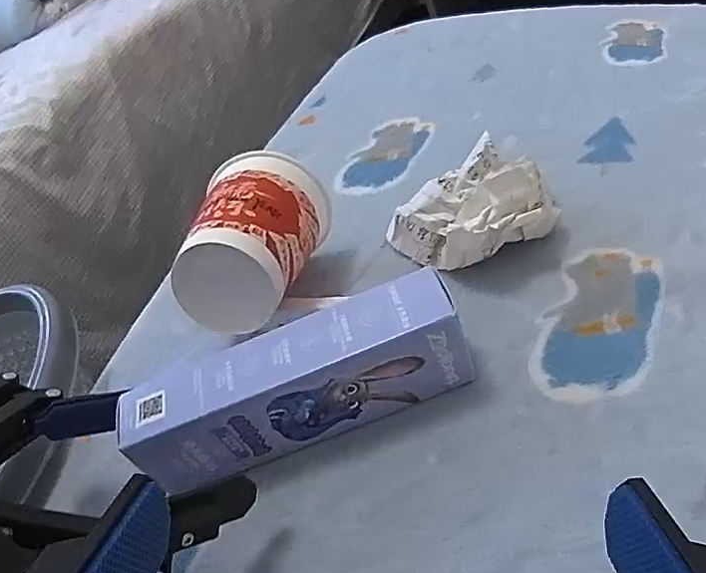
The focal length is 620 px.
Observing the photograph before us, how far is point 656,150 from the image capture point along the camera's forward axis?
323 millimetres

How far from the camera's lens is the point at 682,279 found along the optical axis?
252 millimetres

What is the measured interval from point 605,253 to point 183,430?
0.210 meters

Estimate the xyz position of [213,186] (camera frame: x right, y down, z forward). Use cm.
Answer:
(-7.5, -5.4, 32.0)

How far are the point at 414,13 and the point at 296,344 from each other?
1606mm

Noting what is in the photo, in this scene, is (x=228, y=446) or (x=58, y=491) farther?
(x=58, y=491)

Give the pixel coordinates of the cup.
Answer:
[254,240]

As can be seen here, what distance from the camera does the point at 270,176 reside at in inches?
12.10

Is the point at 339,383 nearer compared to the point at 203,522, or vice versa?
the point at 203,522

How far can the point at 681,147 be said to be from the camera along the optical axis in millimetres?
317

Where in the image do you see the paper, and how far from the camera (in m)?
(479,205), 0.288 m

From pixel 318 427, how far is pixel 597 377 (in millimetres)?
118

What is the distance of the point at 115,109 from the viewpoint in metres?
0.802

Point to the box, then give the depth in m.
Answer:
(299, 385), 0.236 m

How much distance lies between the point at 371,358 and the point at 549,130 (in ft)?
0.724

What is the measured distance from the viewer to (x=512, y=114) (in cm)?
39.7

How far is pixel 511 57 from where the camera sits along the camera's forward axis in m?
0.462

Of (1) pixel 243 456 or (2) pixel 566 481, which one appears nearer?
(2) pixel 566 481

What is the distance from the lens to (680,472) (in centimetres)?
19.1

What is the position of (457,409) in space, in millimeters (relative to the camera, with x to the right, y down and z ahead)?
(43, 51, 248)
